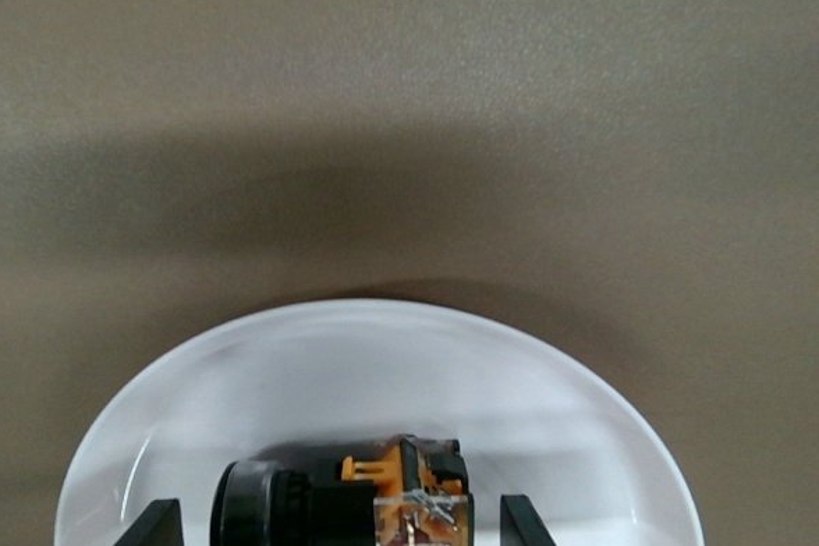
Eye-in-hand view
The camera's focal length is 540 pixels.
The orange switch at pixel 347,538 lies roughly 1.1 in from the fingertips.
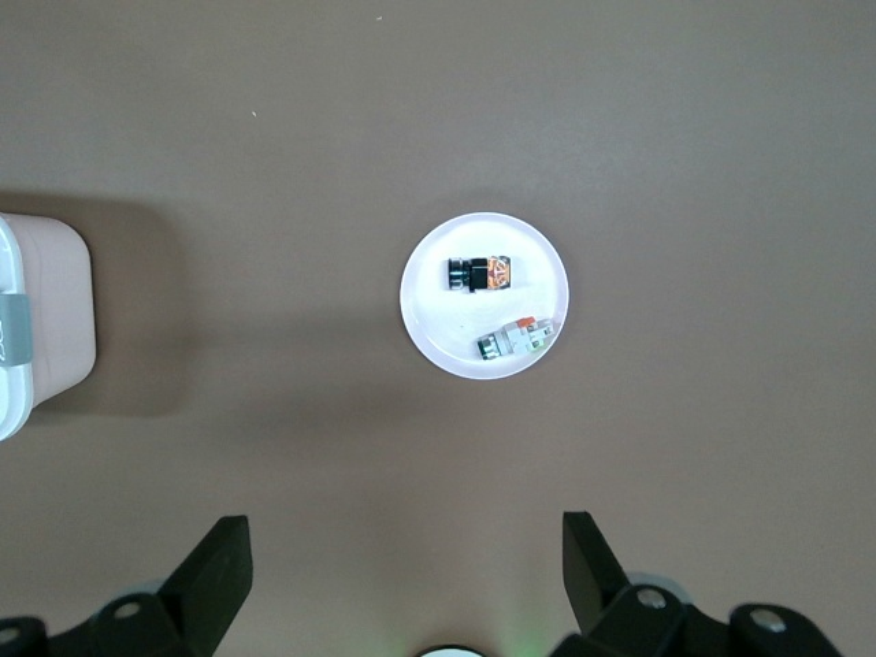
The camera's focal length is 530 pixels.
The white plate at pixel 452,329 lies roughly 17.4 in from the fingertips.
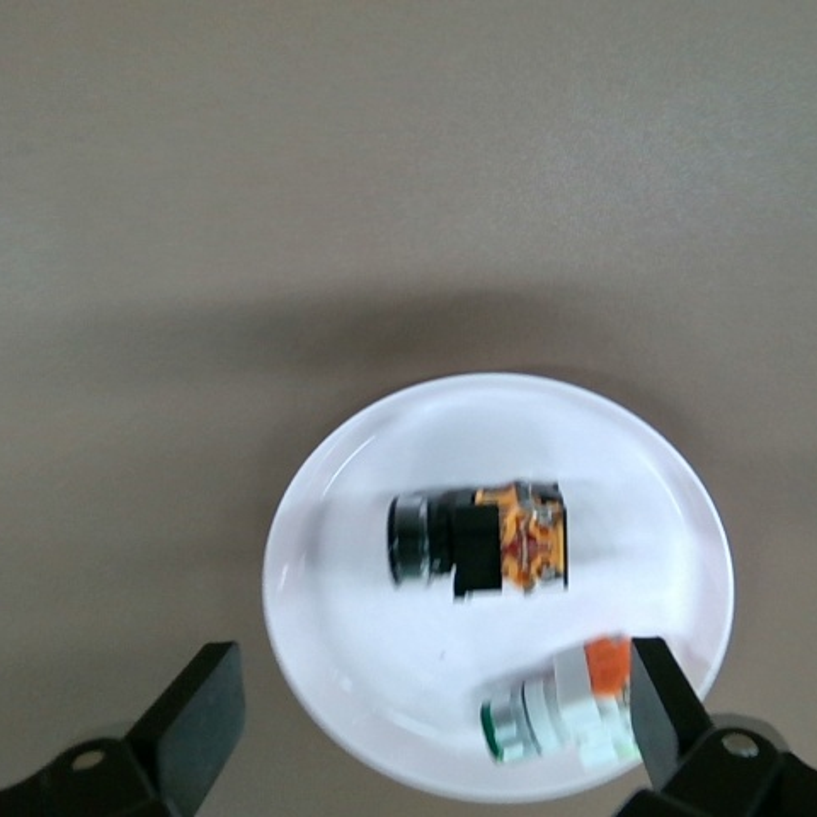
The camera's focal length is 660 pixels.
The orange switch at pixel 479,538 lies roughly 3.1 in from the fingertips.
